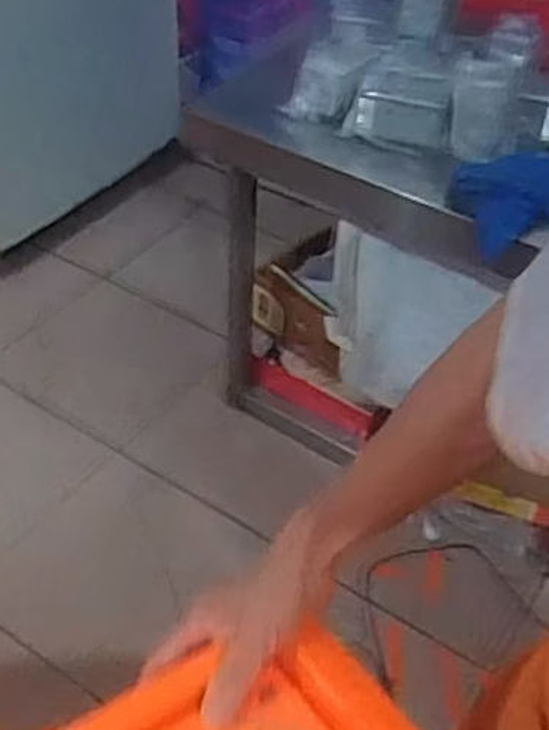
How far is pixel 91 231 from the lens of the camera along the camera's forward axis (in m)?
2.48

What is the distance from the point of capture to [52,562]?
161.2cm

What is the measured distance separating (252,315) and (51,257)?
76.0 centimetres

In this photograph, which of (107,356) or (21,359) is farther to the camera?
(107,356)

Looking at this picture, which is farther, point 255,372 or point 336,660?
point 255,372

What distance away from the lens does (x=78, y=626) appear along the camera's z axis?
156.8 centimetres

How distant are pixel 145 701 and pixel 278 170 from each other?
0.98 m

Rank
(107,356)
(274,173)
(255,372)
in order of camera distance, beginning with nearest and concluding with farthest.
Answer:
(274,173) < (255,372) < (107,356)

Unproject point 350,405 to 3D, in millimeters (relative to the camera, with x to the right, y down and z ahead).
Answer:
(153, 81, 1804)

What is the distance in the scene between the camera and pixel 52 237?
95.22 inches

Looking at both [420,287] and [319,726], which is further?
[420,287]

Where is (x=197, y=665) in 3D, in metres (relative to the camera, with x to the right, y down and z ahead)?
(-0.043, 0.167, 0.495)

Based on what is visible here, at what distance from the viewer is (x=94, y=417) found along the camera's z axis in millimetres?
1851

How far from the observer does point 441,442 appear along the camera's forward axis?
0.50 meters

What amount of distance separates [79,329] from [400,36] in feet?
3.48

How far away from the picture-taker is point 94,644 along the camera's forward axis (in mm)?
1554

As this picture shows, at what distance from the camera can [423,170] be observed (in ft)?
4.19

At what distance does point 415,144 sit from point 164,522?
2.767 ft

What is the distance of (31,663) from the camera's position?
1482mm

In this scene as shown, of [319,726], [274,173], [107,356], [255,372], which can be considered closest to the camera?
[319,726]

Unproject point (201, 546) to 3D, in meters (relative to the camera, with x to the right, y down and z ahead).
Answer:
(-0.139, 0.345, 1.698)

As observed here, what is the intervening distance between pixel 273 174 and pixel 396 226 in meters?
0.21

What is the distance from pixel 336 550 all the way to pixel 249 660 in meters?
0.08
